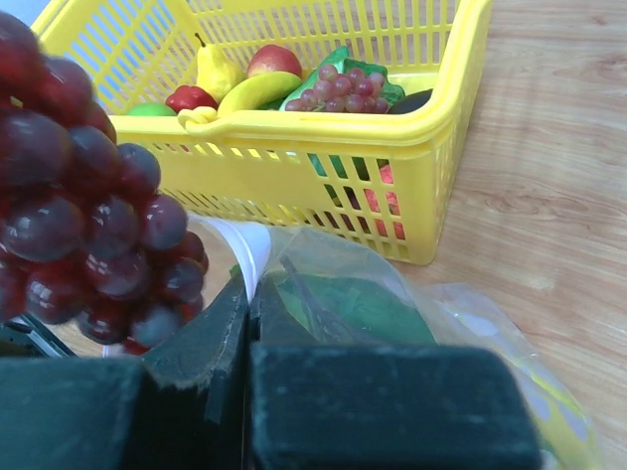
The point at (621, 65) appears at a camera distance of 0.47 m.
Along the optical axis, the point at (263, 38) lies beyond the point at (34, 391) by 0.54 m.
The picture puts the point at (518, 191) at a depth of 0.43 m.
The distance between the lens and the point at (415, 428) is 0.03 m.
